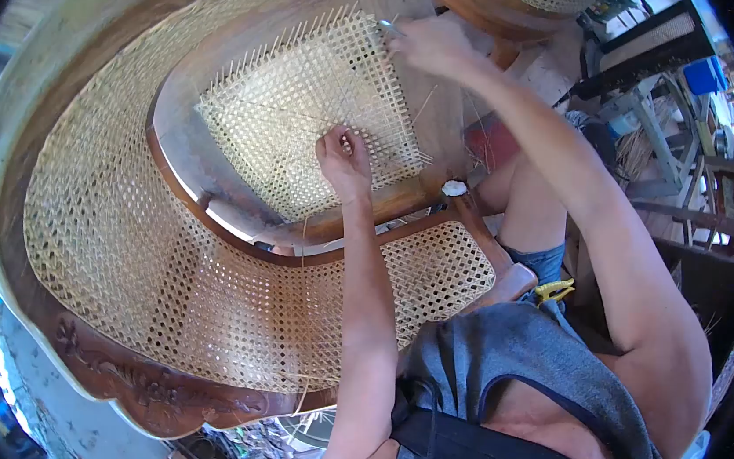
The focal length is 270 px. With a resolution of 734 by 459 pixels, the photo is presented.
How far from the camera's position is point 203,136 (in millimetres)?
389

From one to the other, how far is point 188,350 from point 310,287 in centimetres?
29.1

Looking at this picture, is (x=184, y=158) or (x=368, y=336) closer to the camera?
(x=368, y=336)

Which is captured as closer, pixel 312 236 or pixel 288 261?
pixel 288 261

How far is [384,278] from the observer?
0.397 m

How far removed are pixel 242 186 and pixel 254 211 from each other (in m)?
0.071

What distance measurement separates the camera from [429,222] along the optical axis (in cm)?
56.8

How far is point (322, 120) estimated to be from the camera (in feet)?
1.395

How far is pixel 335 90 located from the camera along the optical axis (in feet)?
1.278

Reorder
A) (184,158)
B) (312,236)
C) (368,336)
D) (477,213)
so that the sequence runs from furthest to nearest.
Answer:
1. (312,236)
2. (477,213)
3. (184,158)
4. (368,336)

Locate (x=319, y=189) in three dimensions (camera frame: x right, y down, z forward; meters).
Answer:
(-0.096, -0.082, 0.539)

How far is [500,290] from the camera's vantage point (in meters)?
0.429

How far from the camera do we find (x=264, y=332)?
1.442ft

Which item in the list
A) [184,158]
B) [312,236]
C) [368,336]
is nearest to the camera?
[368,336]

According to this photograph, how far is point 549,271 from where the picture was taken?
0.430 metres

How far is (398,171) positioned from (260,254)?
1.105 feet

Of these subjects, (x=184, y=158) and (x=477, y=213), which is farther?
(x=477, y=213)

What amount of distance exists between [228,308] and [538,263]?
1.858 feet

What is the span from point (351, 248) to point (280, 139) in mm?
226

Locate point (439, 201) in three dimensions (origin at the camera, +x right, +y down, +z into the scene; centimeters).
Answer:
(17.0, -6.6, 61.8)

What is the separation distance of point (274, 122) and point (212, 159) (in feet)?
0.473

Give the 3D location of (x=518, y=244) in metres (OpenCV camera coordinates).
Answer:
(0.299, 0.030, 0.472)

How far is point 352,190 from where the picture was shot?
417mm
